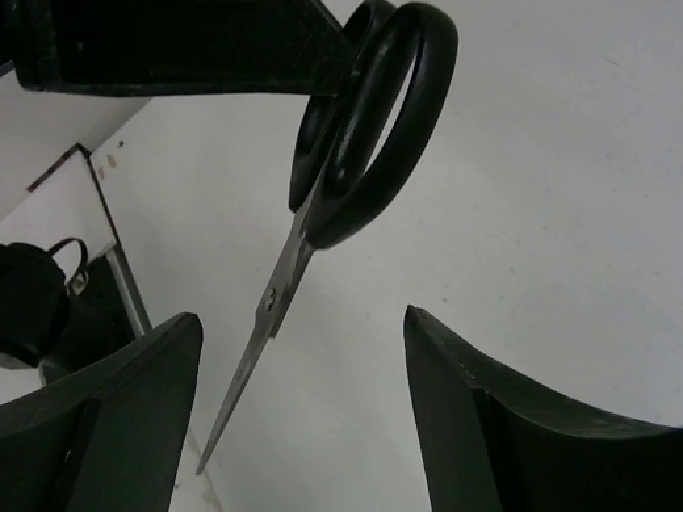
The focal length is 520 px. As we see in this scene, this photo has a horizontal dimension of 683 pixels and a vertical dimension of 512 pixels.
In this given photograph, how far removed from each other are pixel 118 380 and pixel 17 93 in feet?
2.10

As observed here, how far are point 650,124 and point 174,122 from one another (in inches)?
18.47

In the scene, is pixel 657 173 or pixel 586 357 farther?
pixel 657 173

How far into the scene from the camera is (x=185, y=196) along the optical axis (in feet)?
1.72

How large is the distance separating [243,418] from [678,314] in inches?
11.41

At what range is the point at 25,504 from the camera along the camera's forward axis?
0.201 feet

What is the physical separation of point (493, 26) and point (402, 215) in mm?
187

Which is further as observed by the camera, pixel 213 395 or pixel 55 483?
pixel 213 395

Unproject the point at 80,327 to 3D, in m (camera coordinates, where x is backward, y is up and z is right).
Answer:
(-0.425, -0.060, -0.218)

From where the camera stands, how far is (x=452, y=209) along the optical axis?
1.259ft

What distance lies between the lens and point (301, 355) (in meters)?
0.39

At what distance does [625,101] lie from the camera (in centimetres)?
36.1

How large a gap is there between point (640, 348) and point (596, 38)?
0.776 feet

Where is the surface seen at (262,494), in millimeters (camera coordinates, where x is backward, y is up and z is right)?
(-354, -164, -55)

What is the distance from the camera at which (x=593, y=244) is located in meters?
0.33

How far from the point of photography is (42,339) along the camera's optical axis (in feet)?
1.24

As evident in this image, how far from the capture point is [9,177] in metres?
0.65

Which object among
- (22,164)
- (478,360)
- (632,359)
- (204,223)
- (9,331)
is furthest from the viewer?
(22,164)

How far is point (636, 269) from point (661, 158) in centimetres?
7.9

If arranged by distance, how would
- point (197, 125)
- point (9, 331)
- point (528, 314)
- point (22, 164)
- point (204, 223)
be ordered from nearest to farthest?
1. point (528, 314)
2. point (9, 331)
3. point (204, 223)
4. point (197, 125)
5. point (22, 164)

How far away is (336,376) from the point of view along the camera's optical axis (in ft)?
1.21

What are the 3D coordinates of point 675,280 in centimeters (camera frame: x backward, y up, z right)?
(-30.2, -1.4, 19.1)

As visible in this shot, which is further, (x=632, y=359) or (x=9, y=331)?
(x=9, y=331)
